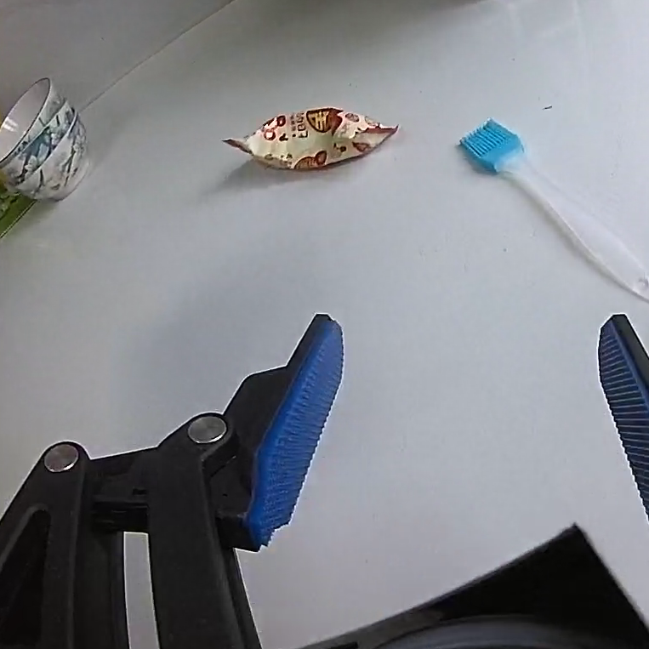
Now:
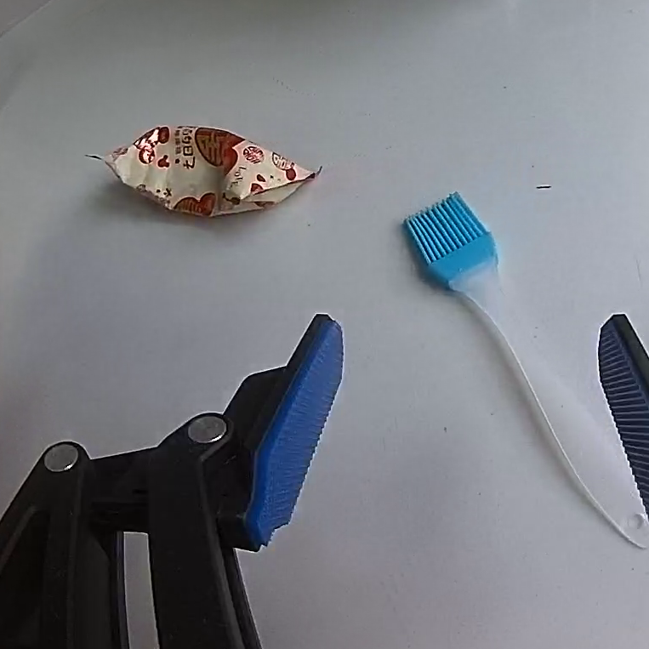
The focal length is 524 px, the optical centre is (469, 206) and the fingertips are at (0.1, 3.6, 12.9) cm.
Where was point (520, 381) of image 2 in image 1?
[551, 213]
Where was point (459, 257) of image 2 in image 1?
[498, 150]
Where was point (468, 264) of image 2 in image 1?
[505, 152]
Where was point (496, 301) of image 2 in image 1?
[528, 170]
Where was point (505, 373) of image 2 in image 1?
[541, 212]
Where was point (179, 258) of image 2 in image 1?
[303, 199]
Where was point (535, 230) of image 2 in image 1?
[547, 131]
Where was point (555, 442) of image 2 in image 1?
[581, 244]
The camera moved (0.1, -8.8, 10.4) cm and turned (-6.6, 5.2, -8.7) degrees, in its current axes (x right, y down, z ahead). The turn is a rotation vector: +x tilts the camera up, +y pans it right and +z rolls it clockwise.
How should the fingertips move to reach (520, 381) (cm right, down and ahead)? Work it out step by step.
Same point in image 1: (551, 213)
Lens distortion: small
Without the rotation = (551, 213) rotated by (6.6, -5.2, 8.7) degrees = (506, 162)
Parallax in y = 162 - 381 = -219 px
Pixels from centre = 162 - 206 = -44 px
Depth = (focal length * move down - pixels from centre * move ahead) / parallax = (524 * (-8.8) - (-44) * 10.4) / (-219) = (-4611.2 - (-457.6)) / (-219) = -4153.6 / (-219) = 19.0 cm
Right of the camera ≈ 1.9 cm
Down from the camera ≈ 6.6 cm
Offset = (right, down, depth) - fingertips = (1.9, 6.6, 19.0) - (0.1, 3.6, 12.9) = (1.8, 3.0, 6.1) cm
Between the fingers? no
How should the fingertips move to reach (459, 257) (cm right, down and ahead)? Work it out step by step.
Same point in image 1: (498, 150)
Lens distortion: small
Without the rotation = (498, 150) rotated by (6.6, -5.2, 8.7) degrees = (464, 90)
Parallax in y = 90 - 257 = -167 px
Pixels from centre = 90 - 206 = -116 px
Depth = (focal length * move down - pixels from centre * move ahead) / parallax = (524 * (-8.8) - (-116) * 10.4) / (-167) = (-4611.2 - (-1206.4)) / (-167) = -3404.8 / (-167) = 20.4 cm
Right of the camera = (x - centre x) * depth / focal length = (459 - 469) * 20.4 / 524 = -0.4 cm
Down from the camera = (y - centre y) * depth / focal length = (257 - 206) * 20.4 / 524 = 2.0 cm
Offset = (right, down, depth) - fingertips = (-0.4, 2.0, 20.4) - (0.1, 3.6, 12.9) = (-0.5, -1.6, 7.5) cm
Between the fingers? no
